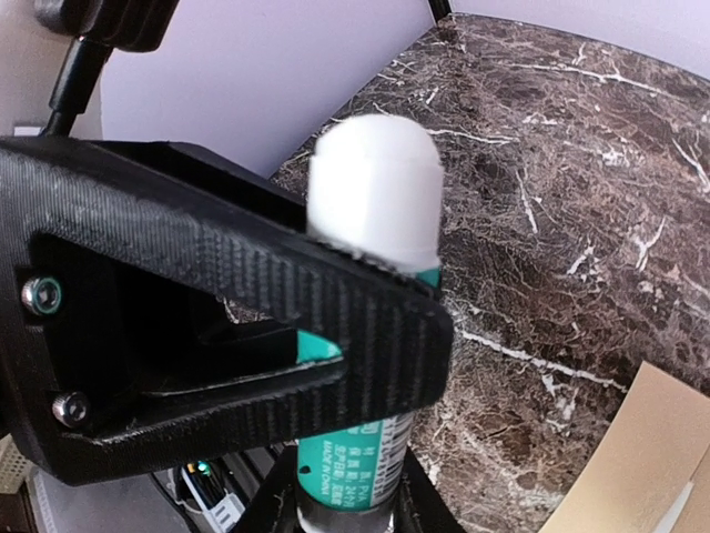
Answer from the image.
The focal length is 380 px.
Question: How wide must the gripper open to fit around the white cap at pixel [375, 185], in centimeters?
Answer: About 2.1 cm

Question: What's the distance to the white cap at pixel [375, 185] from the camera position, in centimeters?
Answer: About 5.2 cm

